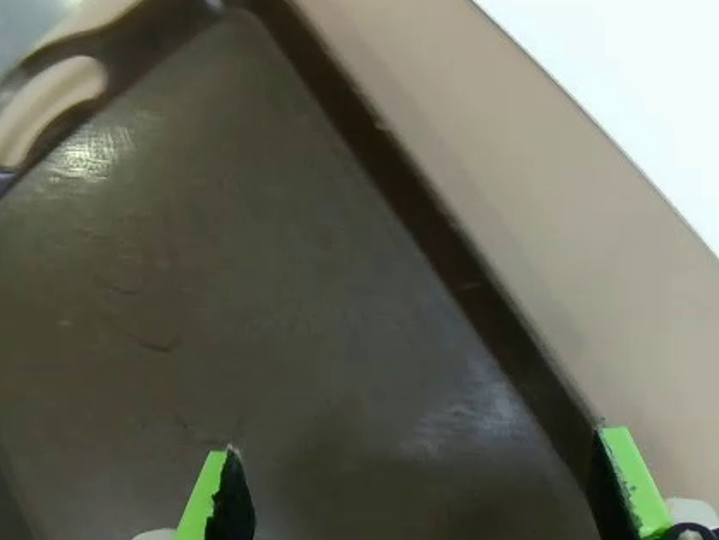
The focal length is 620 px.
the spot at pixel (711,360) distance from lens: 8.9 inches
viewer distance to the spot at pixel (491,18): 10.6 inches
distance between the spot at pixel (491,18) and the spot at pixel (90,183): 8.4 inches
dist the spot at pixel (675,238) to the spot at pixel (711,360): 2.1 inches
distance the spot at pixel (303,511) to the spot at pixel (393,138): 6.2 inches
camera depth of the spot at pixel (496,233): 10.0 inches
